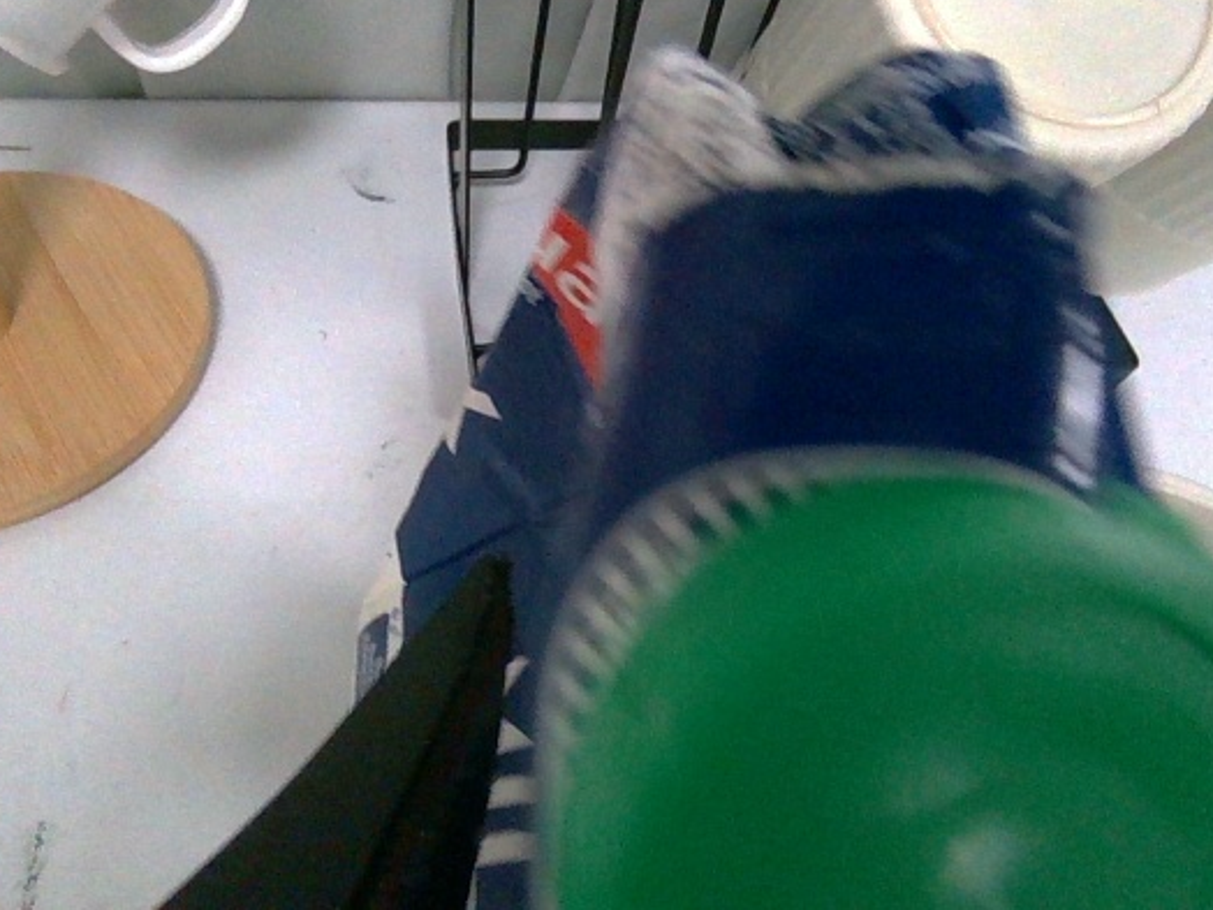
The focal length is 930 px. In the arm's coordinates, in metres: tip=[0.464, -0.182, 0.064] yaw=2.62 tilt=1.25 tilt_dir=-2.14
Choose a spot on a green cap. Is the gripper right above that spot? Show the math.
Green cap: pixel (929, 702)
Where the gripper would land: (676, 563)
Gap right in the picture ≈ 0.011 m
Gap up in the picture ≈ -0.026 m
Picture right, in the arm's axes = (cos(yaw), sin(yaw)) = (cos(2.62), sin(2.62)) = (-0.867, 0.498)
Picture up, in the arm's axes = (-sin(yaw), cos(yaw)) = (-0.498, -0.867)
Move = gap right · picture right + gap up · picture up = 0.011 · (-0.867, 0.498) + (-0.026) · (-0.498, -0.867) = (0.003, 0.028) m
Goal = tip + move = (0.464, -0.182) + (0.003, 0.028) = (0.467, -0.154) m
Length of the move = √(0.003² + 0.028²) = 0.028 m
Lined up (within 0.02 m)? 0.028 ≥ 0.02, so no
